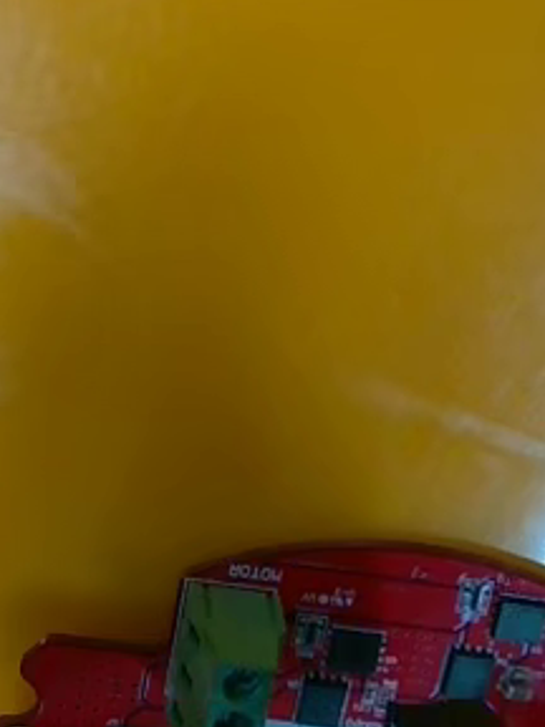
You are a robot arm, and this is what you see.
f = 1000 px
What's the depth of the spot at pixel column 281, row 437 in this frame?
108 millimetres.
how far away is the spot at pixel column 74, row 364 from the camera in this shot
103 millimetres.
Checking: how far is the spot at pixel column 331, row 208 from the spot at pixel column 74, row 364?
31 millimetres.
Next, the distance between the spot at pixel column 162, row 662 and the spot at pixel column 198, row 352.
38 millimetres.
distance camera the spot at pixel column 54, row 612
117 millimetres.
